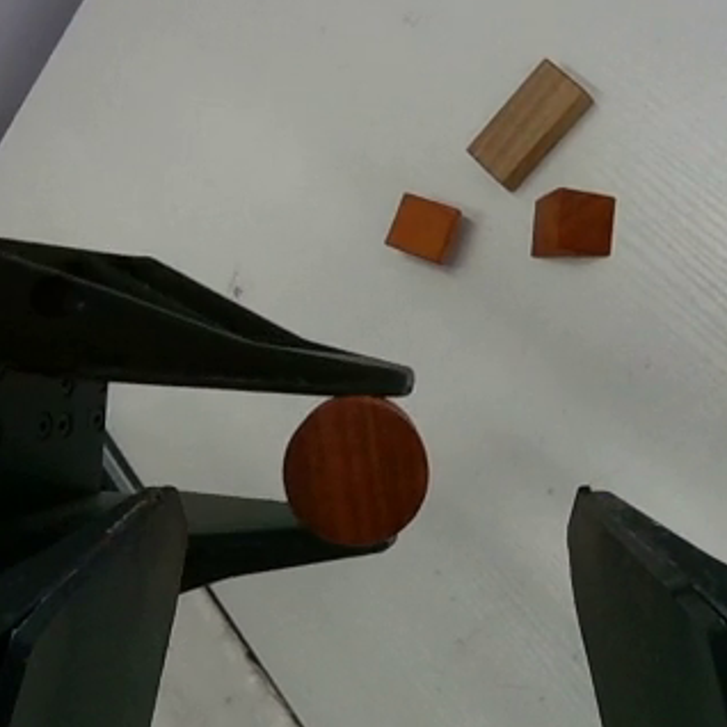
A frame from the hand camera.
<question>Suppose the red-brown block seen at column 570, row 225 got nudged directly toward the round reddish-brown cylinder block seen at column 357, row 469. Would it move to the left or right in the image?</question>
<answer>left</answer>
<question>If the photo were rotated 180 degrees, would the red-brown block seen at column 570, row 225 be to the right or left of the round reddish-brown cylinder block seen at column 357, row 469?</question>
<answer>left</answer>
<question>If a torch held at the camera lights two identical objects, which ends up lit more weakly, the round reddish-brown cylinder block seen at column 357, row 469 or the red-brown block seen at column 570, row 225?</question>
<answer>the red-brown block</answer>
